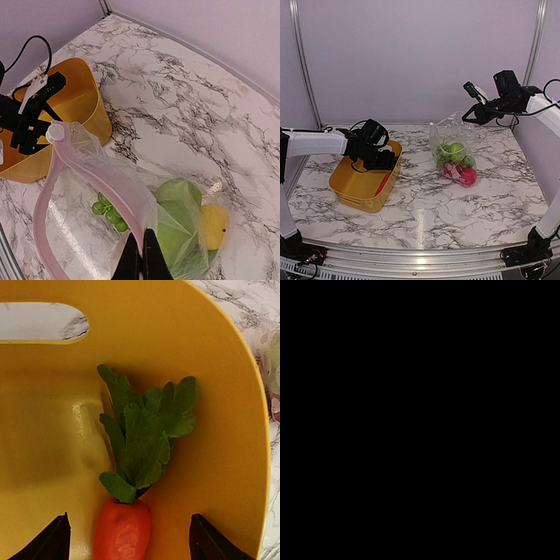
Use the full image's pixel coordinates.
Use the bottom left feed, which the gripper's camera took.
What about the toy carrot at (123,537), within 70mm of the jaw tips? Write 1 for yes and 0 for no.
1
